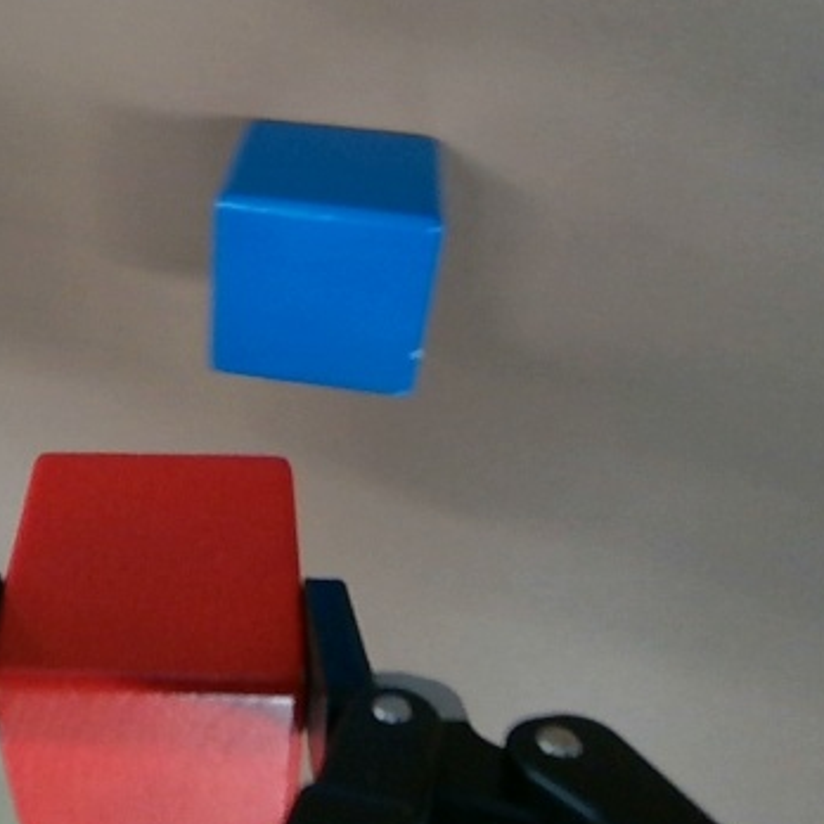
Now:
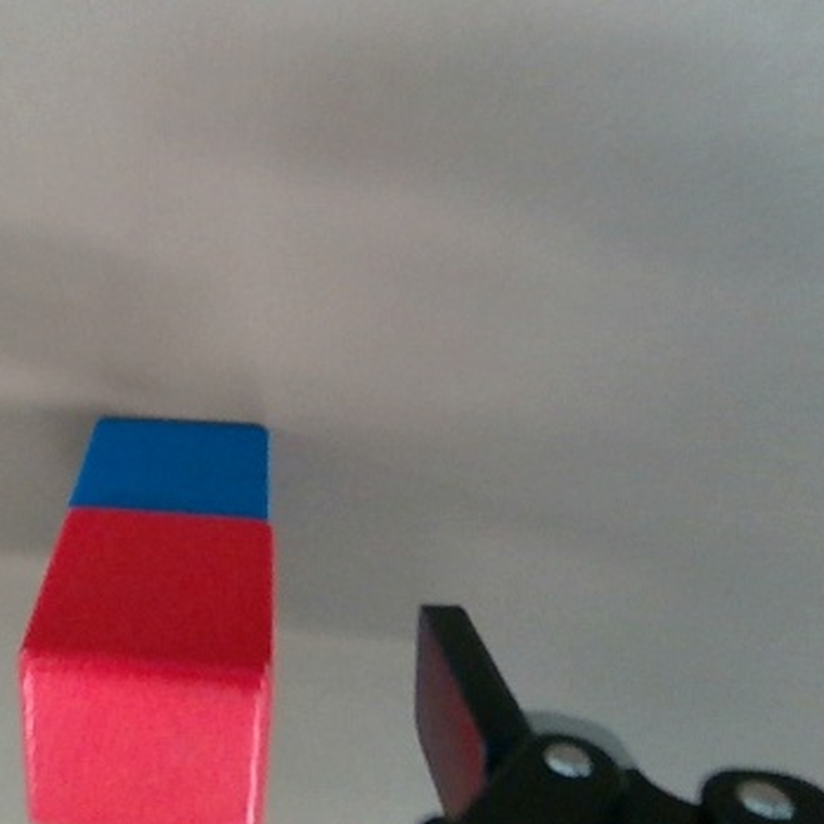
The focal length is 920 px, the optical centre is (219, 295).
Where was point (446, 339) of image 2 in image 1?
[668, 47]
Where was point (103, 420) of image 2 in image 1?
[259, 123]
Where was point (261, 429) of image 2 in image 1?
[433, 142]
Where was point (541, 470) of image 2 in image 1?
[753, 215]
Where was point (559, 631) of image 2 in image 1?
[739, 404]
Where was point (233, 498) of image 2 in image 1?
[407, 204]
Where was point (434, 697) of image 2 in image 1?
on the gripper
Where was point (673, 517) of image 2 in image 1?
out of view
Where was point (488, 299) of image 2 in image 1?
out of view
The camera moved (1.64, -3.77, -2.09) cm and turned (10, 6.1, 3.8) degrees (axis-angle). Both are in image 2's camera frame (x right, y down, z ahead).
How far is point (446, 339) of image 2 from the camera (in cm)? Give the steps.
Match in image 1: (668, 47)
Lens distortion: small
With the camera's turn undone = (668, 47) rotated by (-10, -6.1, -3.8) degrees = (529, 196)
Disparity in y = 196 - 339 = -143 px
Pixels from centre = 196 - 295 = -99 px
Depth = (focal length * move down - pixels from centre * move ahead) / disparity = (920 * (-3.77) - (-99) * (-2.09)) / (-143) = (-3468.4 - 206.91) / (-143) = -3675.31 / (-143) = 25.7 cm
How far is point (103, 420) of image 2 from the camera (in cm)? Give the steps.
Match in image 1: (259, 123)
Lens distortion: small
With the camera's turn undone = (259, 123) rotated by (-10, -6.1, -3.8) degrees = (155, 286)
Disparity in y = 286 - 420 = -134 px
Pixels from centre = 286 - 295 = -9 px
Depth = (focal length * move down - pixels from centre * move ahead) / disparity = (920 * (-3.77) - (-9) * (-2.09)) / (-134) = (-3468.4 - 18.81) / (-134) = -3487.21 / (-134) = 26.0 cm
